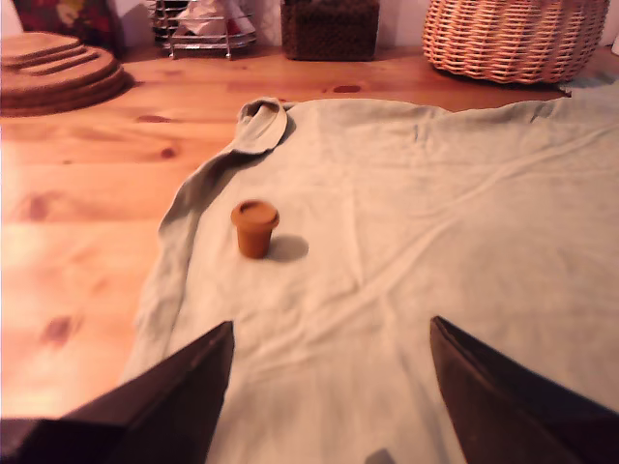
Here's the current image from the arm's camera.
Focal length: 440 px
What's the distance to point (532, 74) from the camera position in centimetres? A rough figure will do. 54 centimeters.
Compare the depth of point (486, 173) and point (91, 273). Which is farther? Point (486, 173).
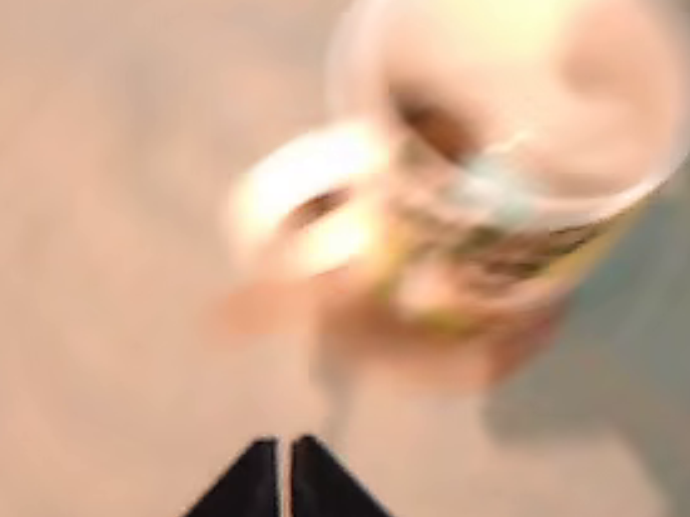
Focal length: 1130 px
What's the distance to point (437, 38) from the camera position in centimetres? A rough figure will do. 30 centimeters.
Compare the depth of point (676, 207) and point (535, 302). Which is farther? Point (676, 207).
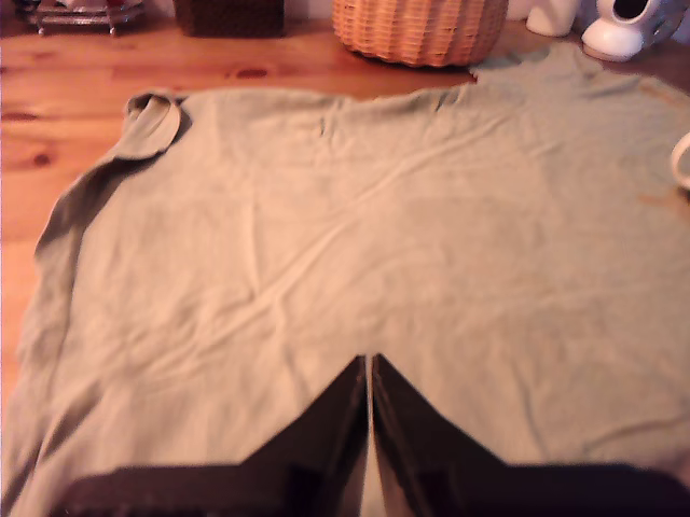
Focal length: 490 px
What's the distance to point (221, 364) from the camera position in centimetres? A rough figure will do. 26 centimeters.
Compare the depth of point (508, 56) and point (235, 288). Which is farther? Point (508, 56).
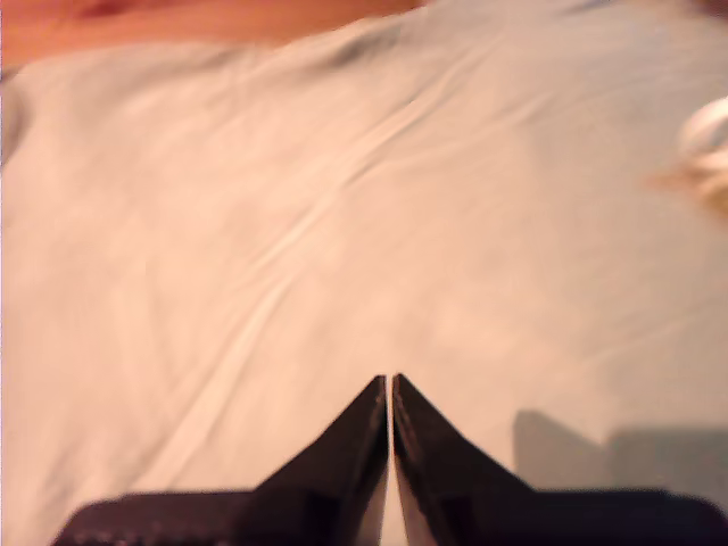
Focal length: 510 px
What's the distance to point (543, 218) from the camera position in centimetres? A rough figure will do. 32 centimeters.
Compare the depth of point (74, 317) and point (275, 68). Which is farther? Point (275, 68).
